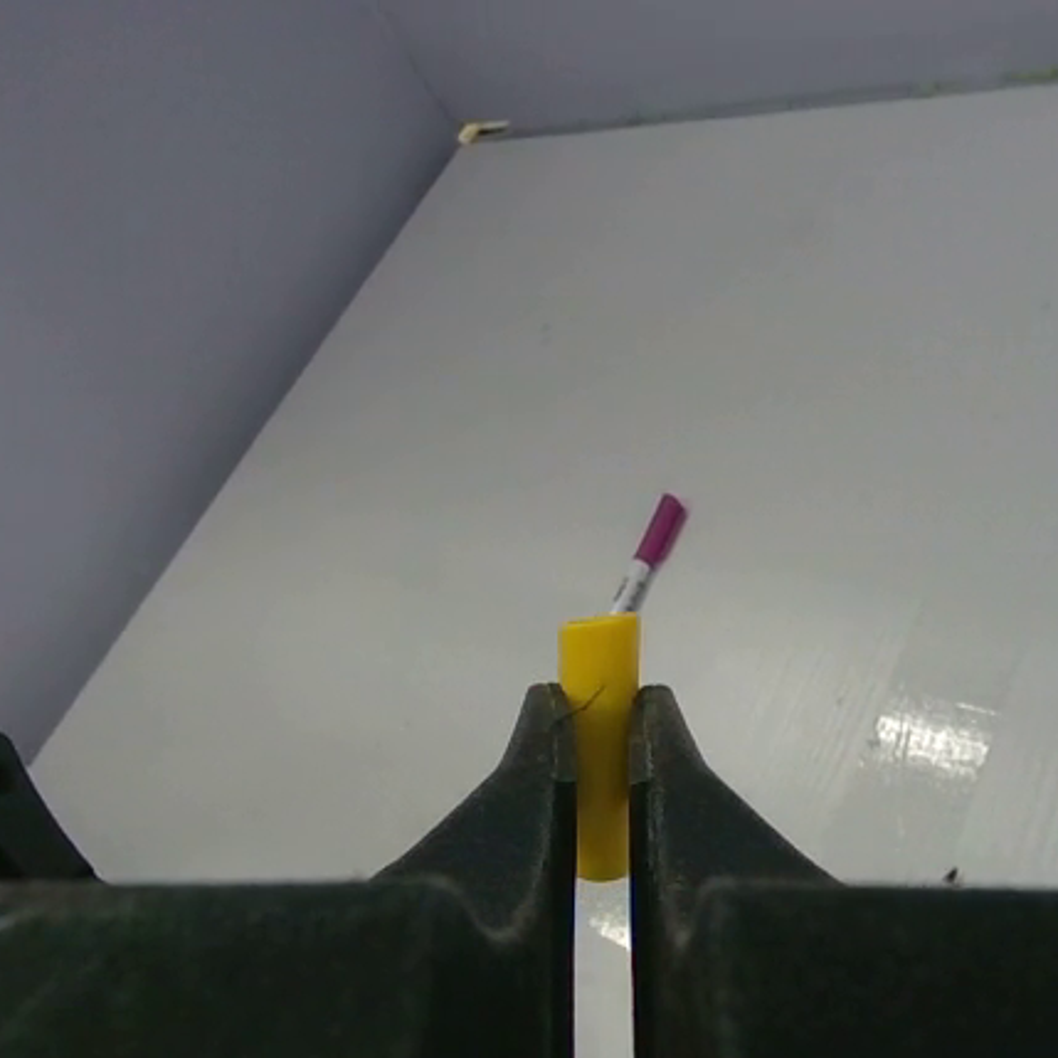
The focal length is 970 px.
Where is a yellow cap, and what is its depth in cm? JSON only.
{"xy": [600, 652], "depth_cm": 13.7}
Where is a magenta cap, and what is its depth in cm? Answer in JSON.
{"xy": [672, 511], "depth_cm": 50.5}
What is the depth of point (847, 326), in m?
0.530
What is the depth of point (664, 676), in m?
0.465
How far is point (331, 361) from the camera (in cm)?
74.6
